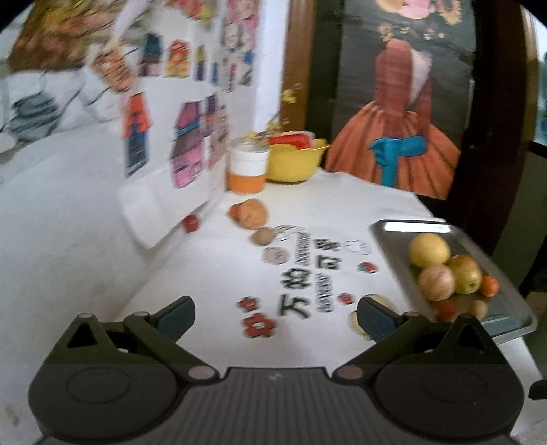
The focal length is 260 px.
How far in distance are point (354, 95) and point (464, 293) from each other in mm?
809

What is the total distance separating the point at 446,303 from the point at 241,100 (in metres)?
0.56

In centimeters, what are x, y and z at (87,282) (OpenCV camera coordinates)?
(-16.1, 3.9, 17.2)

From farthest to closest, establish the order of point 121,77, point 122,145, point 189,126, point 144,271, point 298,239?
point 298,239, point 189,126, point 144,271, point 122,145, point 121,77

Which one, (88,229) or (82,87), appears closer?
(82,87)

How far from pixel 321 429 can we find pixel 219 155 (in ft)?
1.47

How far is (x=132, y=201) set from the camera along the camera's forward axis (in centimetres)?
22.3

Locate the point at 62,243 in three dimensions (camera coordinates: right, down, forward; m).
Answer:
(-0.160, 0.004, 0.141)

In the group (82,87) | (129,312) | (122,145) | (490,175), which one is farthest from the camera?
(490,175)

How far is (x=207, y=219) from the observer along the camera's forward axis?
1.326ft

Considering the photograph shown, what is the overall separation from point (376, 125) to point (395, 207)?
0.48 m

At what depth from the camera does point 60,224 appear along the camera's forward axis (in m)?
0.14

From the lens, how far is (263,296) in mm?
268

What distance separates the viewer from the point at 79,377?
0.04 m

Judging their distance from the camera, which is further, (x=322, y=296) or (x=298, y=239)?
(x=298, y=239)

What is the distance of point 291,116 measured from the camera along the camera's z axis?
68.2cm

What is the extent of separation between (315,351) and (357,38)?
99.8 cm

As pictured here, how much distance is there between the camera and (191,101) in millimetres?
277

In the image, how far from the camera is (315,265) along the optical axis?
328 millimetres

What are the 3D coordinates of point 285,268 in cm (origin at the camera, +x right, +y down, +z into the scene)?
(1.2, 3.8, 31.5)

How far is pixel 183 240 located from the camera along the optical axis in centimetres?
34.1

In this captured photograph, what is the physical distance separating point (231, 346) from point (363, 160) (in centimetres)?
91.3

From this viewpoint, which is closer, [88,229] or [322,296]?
[88,229]
